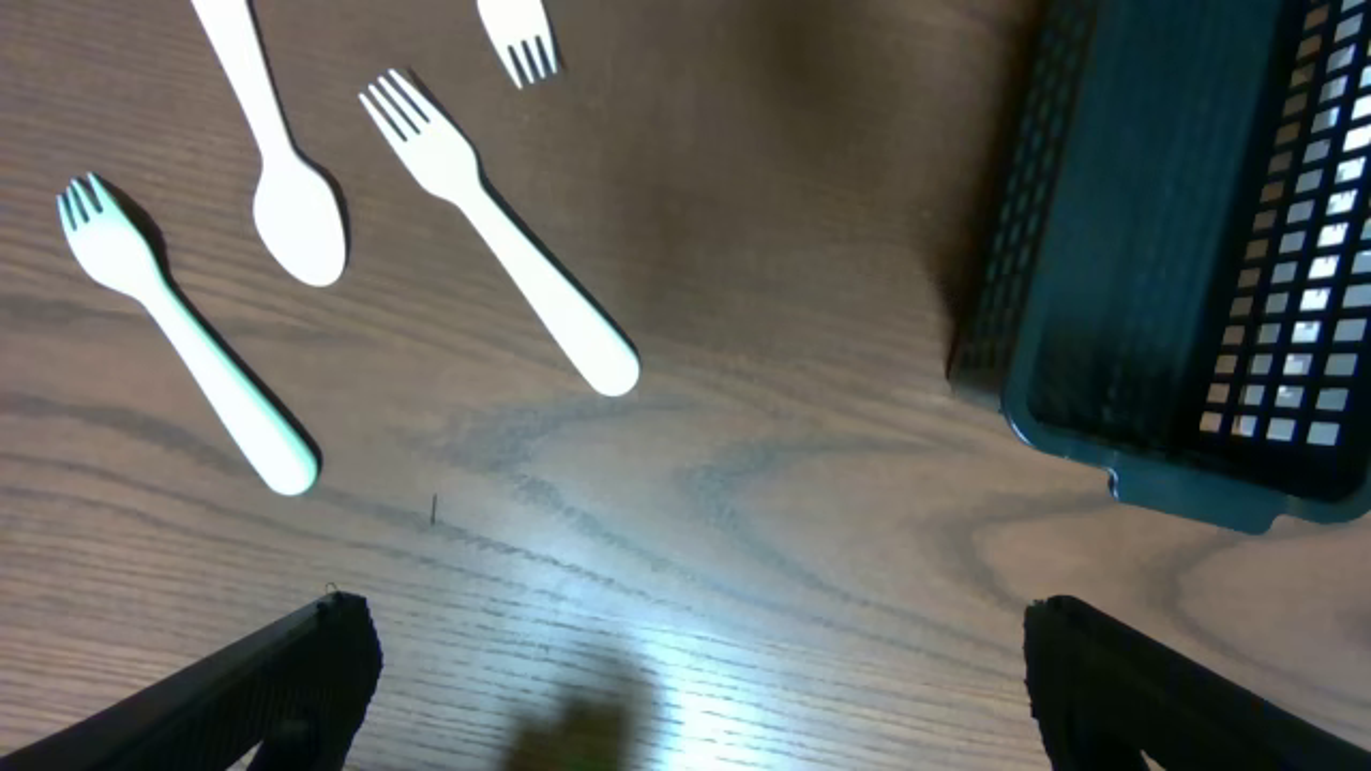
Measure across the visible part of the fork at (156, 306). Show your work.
True size ≈ 15.8 cm
Edge pixels: (65, 190), (301, 492)
Size in the image = √((301 − 65)² + (492 − 190)²) = 383 px
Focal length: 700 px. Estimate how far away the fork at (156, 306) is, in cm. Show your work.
Depth = focal length × true size / size in the image = 700 × 15.8 / 383 = 28.9 cm
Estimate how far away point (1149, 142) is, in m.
0.298
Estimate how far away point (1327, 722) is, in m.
0.309
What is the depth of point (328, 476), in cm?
29.3
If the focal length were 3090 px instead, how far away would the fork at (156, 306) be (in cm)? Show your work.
Depth = focal length × true size / size in the image = 3090 × 15.8 / 383 = 127.5 cm
